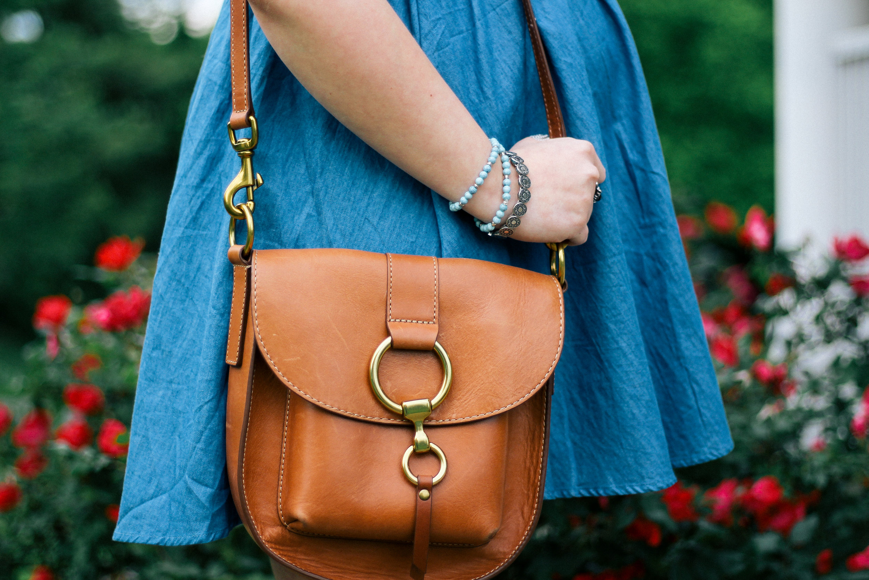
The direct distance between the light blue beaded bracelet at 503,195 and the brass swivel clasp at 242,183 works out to 19.7cm.
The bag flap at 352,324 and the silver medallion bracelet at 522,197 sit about 16.5cm from each other.
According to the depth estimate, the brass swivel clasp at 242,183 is 77.8cm from the camera.
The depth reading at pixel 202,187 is 86.8cm.
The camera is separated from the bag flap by 77.1cm.
